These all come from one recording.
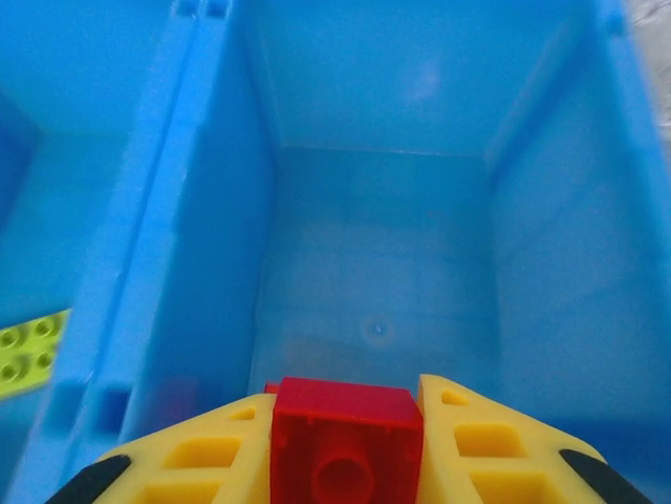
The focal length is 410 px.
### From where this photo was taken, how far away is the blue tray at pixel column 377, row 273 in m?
0.222

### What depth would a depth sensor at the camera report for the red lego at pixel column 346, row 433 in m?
0.072

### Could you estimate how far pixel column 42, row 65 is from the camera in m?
0.204

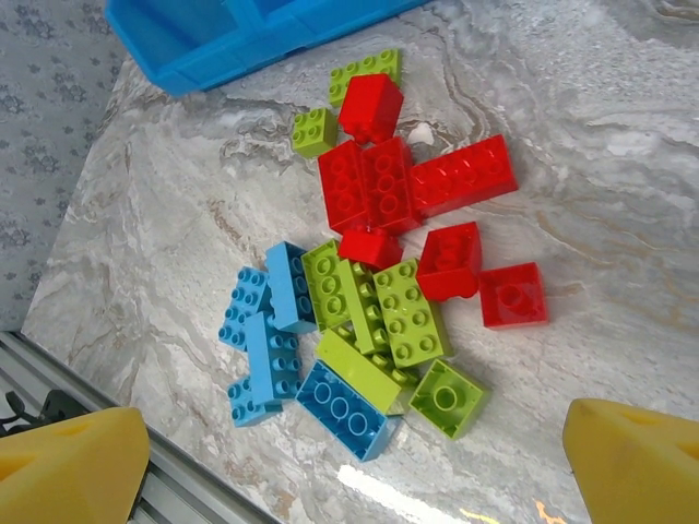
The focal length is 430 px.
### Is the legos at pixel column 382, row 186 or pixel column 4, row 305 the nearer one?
legos at pixel column 382, row 186

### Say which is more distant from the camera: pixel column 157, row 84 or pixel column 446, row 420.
pixel column 157, row 84

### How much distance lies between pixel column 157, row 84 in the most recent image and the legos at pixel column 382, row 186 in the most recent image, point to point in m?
0.303

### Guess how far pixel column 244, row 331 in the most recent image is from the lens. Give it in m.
0.330

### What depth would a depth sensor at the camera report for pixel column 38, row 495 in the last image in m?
0.064

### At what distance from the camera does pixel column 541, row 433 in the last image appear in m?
0.225

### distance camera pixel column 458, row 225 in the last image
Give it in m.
0.272

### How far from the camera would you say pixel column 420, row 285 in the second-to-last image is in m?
0.219

